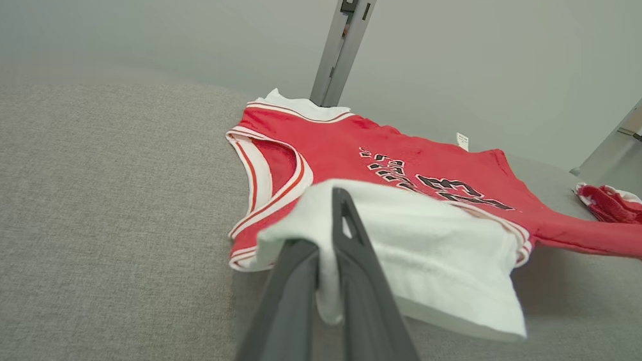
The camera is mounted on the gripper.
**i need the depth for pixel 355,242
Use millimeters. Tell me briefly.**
Along the camera's viewing axis, pixel 355,242 is 79mm out.

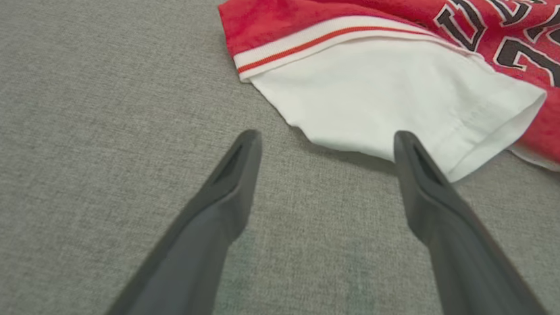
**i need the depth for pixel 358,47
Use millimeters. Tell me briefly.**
Along the camera's viewing axis, pixel 358,47 is 180mm out.

